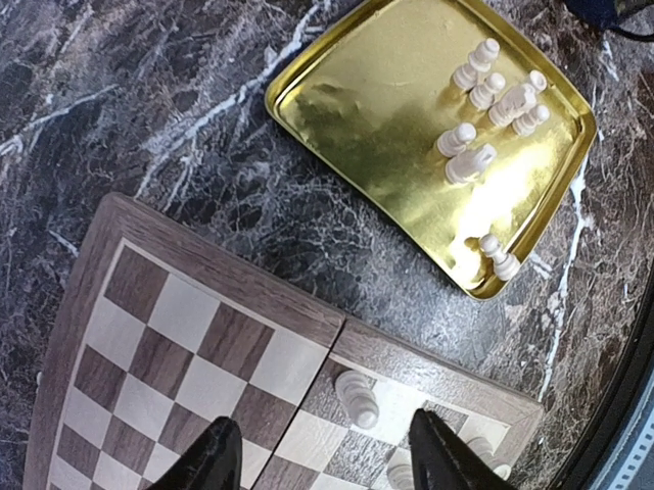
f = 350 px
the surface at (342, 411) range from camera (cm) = 16.3
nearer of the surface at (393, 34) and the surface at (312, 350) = surface at (312, 350)
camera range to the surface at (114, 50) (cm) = 19.2
